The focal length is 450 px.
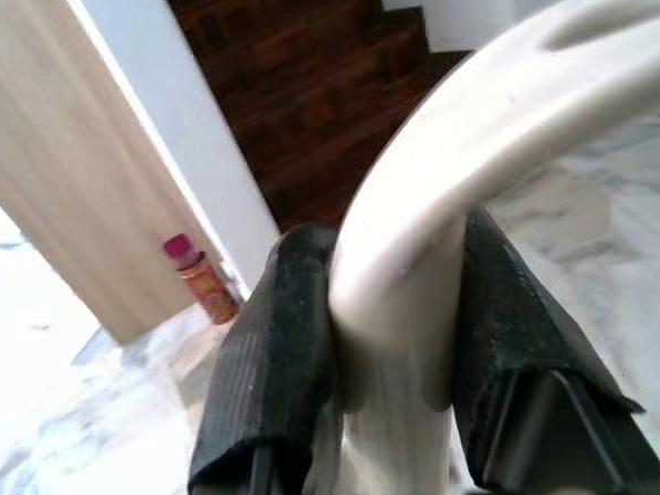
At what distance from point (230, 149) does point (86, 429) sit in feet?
2.822

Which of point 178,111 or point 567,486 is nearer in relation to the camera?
point 567,486

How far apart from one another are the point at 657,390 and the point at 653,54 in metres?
0.944

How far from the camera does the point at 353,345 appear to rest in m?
0.069

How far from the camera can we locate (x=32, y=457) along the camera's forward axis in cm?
121.1

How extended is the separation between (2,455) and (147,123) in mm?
1021

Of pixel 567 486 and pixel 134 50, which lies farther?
pixel 134 50

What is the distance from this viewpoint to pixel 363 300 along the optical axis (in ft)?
0.210

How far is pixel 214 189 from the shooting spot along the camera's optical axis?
101.4cm

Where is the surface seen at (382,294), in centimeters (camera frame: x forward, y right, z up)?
(6.3, 0.7, -0.6)

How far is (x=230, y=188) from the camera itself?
1028 mm

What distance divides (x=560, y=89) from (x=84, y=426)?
4.759 ft

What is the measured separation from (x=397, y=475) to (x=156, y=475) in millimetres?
1110

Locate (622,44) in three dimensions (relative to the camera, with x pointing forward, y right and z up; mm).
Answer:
(84, 55, 38)

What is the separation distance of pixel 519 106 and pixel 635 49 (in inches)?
0.82

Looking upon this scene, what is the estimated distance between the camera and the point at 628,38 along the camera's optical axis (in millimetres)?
83

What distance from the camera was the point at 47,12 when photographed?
109.2 cm

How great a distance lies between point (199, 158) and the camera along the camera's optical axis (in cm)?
97.4

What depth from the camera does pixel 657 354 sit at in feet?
2.779

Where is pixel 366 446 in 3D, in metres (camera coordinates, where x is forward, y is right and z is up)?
(0.085, 0.007, -0.037)
